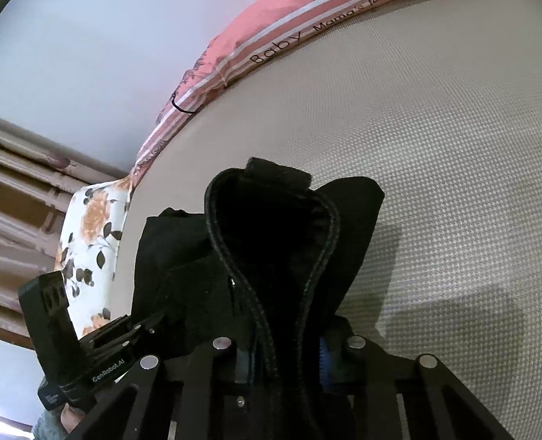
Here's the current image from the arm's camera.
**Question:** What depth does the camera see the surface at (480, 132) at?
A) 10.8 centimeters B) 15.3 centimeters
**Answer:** A)

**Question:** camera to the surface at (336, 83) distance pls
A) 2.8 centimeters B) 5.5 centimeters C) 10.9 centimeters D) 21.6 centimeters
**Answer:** D)

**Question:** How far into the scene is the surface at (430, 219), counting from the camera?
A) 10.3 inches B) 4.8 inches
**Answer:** B)

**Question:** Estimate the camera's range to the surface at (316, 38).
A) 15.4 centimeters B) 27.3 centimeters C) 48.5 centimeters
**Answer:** B)

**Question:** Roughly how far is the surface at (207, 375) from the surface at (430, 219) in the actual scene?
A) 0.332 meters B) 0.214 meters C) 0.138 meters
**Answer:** C)

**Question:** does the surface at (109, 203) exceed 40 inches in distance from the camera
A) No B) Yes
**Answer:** A)

